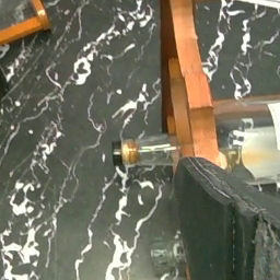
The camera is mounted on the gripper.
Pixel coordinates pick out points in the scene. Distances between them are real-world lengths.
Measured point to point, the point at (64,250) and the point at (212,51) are 32.0cm apart.
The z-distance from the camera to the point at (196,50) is 34.7cm.
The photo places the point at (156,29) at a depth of 66.5cm.
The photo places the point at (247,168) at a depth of 53.3cm.
